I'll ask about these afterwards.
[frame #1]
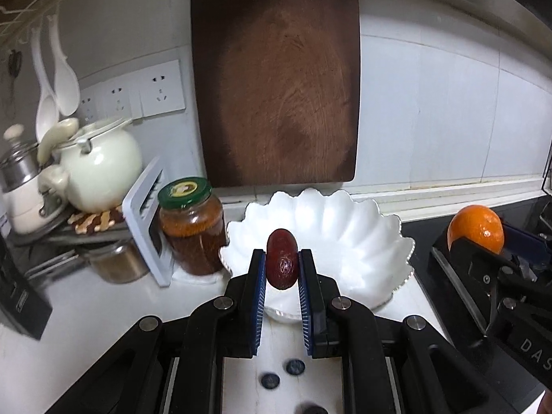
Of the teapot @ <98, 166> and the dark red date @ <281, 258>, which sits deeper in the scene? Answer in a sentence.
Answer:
The teapot is deeper.
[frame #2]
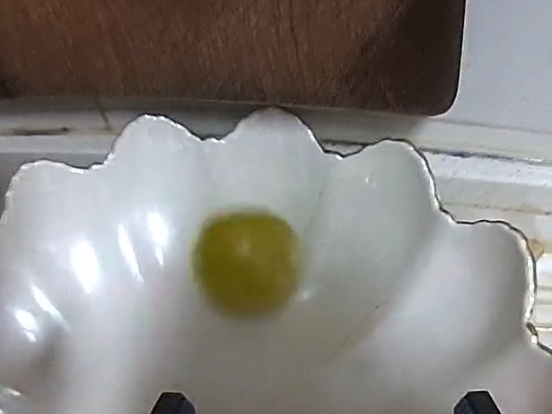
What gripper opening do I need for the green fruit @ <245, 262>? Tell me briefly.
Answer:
50 millimetres wide.
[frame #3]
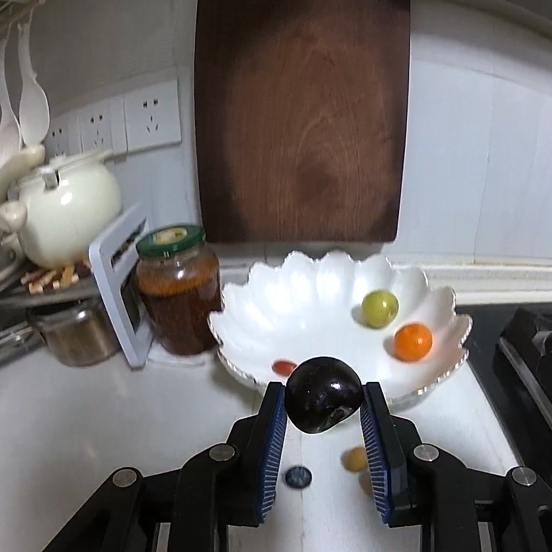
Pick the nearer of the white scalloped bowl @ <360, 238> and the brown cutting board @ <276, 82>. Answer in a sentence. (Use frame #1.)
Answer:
It's the brown cutting board.
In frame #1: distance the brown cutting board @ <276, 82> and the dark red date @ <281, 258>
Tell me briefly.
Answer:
About 317 millimetres.
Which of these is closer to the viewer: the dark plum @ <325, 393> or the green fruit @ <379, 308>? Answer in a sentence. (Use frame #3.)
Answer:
The dark plum is the nearer one.
